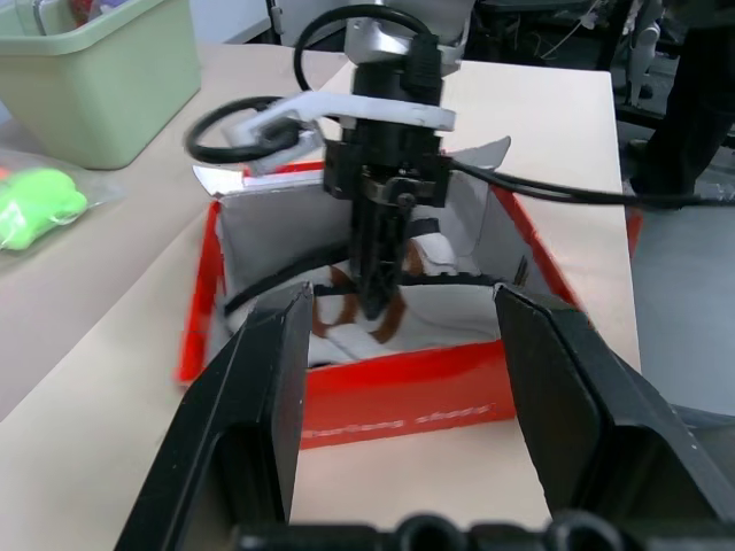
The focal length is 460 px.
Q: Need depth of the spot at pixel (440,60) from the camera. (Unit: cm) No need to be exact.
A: 21 centimetres
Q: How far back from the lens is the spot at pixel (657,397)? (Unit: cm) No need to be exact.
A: 6 centimetres
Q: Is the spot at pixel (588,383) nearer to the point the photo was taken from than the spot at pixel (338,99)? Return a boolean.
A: true
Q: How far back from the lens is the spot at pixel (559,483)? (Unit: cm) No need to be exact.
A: 7 centimetres
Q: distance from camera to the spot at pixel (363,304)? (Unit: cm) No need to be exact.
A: 27 centimetres
